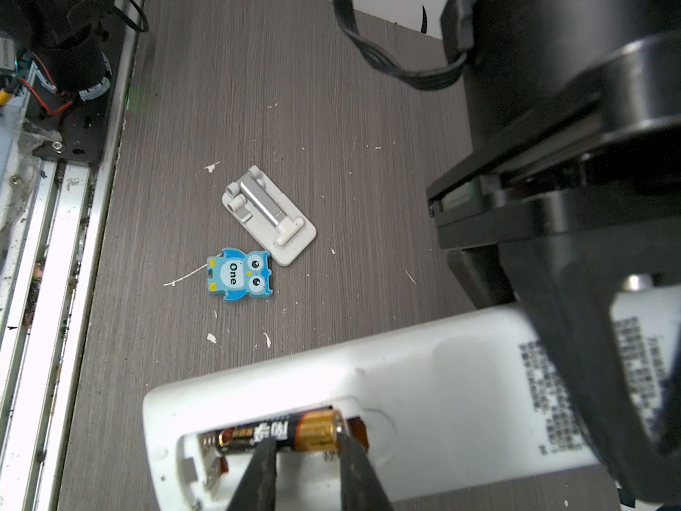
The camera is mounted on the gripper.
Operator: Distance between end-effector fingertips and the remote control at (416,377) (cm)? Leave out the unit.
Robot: 3.9
